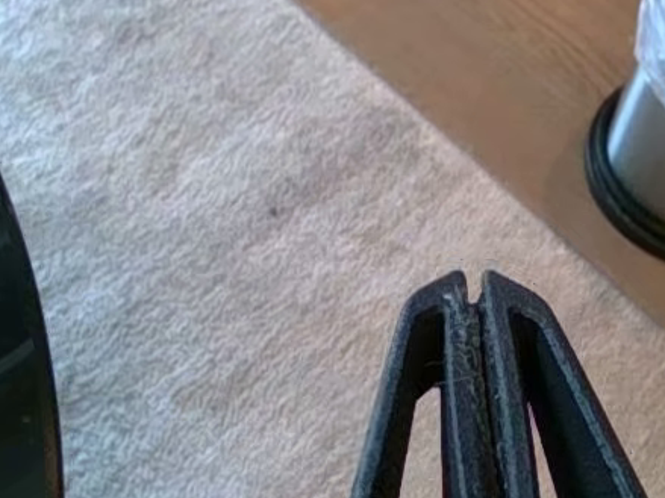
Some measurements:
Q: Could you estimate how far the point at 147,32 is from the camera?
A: 1.041 m
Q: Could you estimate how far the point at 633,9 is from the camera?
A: 1.081 m
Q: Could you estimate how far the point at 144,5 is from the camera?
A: 1.063 m
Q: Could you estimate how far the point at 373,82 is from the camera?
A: 1.009 m
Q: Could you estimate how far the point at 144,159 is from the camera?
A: 0.953 m
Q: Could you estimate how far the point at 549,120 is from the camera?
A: 0.991 m
